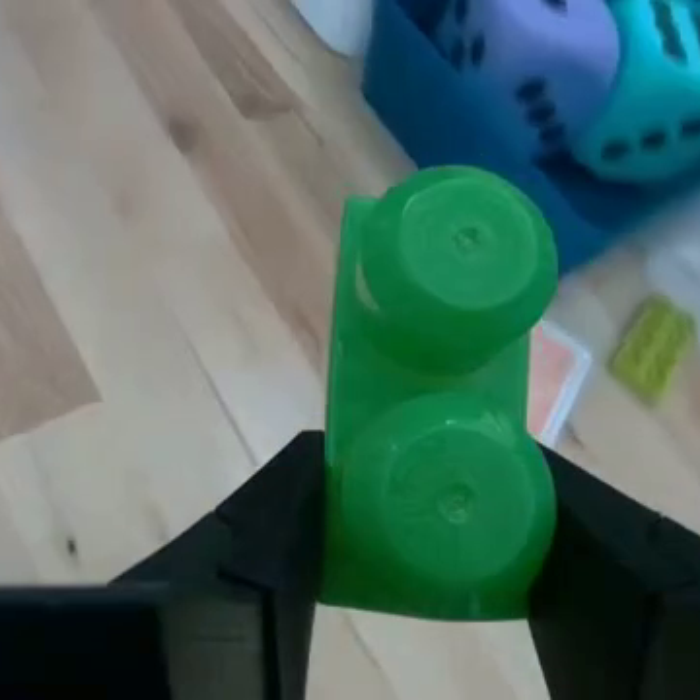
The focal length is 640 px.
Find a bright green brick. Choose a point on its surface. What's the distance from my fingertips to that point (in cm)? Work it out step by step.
Where the fingertips would meet: at (419, 460), depth ≈ 10.9 cm
Bright green brick: at (438, 397), depth ≈ 8.0 cm
Forward = object depth - fingertip depth = 8.0 - 10.9 = -2.9 cm
Right of the fingertips ≈ 0.0 cm
Down from the fingertips ≈ -1.3 cm
Total distance = √(forward² + right² + down²) = √((-2.9)² + 0.0² + (-1.3)²) = 3.2 cm
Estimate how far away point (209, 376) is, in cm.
27.7
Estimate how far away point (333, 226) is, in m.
0.334
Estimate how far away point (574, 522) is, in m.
0.076
